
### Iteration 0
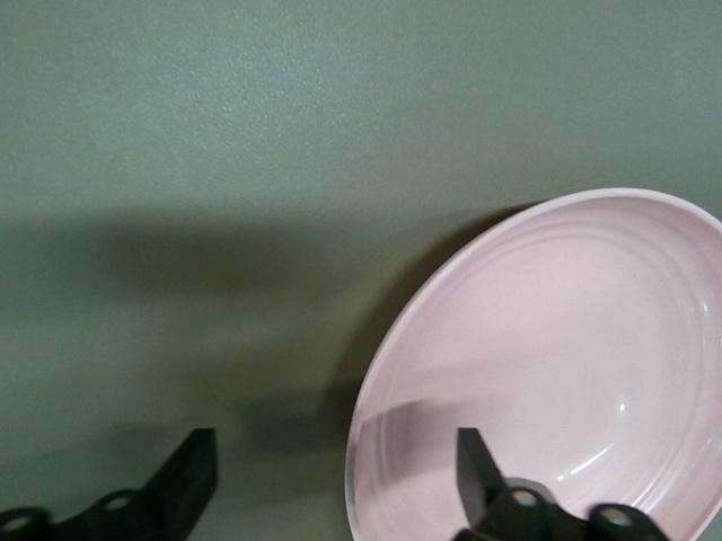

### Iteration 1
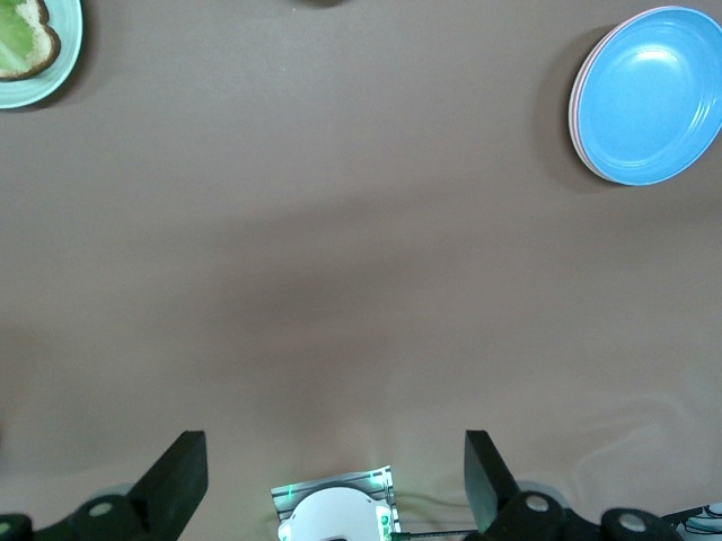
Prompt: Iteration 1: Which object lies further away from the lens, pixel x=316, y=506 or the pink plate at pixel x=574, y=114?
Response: Pixel x=316, y=506.

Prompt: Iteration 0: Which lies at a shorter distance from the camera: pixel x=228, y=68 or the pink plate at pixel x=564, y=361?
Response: Pixel x=228, y=68.

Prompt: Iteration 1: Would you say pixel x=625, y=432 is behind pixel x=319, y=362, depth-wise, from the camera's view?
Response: Yes.

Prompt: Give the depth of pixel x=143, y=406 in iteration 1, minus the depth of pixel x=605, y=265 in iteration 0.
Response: 43 cm.

